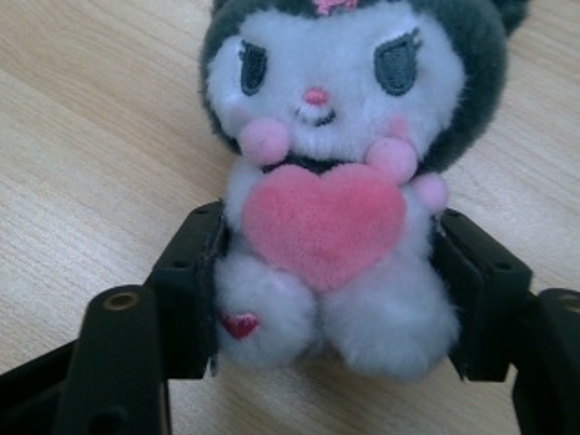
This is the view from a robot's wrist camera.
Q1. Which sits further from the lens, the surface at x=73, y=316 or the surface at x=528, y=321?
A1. the surface at x=73, y=316

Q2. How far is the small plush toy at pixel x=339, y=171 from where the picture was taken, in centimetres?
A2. about 7.0 cm

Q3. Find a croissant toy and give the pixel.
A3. This photo doesn't show any croissant toy.

